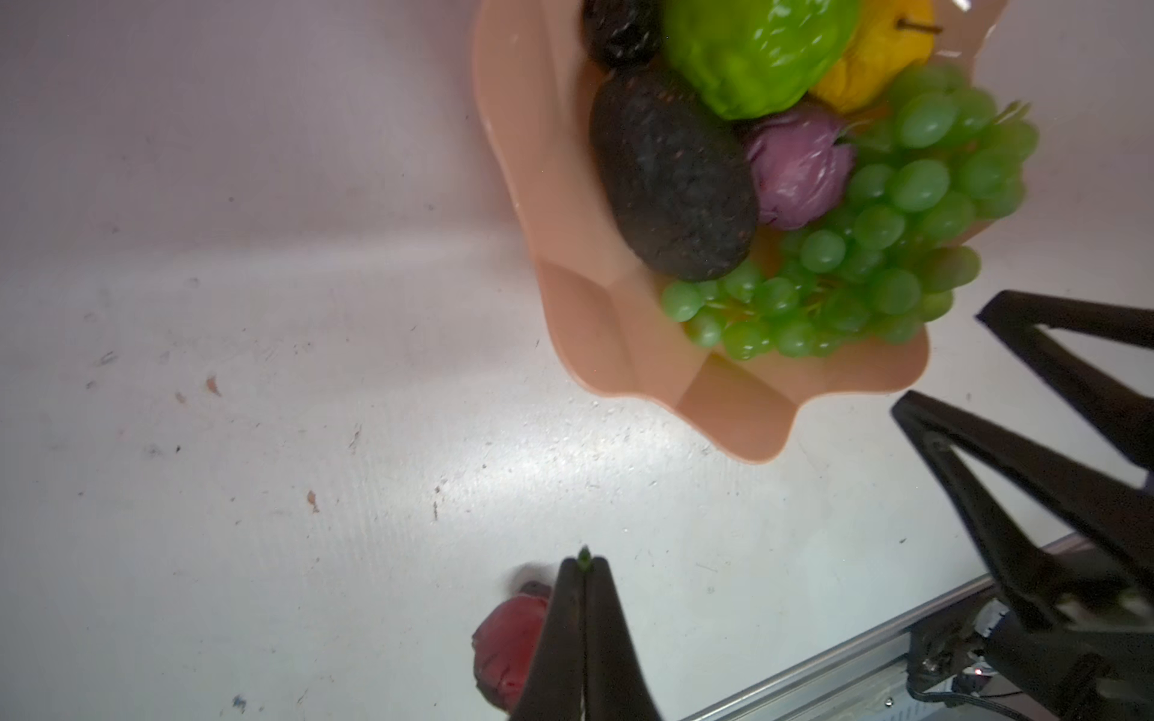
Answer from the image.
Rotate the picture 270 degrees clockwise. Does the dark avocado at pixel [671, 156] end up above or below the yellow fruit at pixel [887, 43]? Below
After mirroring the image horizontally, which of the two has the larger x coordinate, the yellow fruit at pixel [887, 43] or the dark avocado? The dark avocado
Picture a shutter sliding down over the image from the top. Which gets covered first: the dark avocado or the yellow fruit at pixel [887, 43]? The yellow fruit
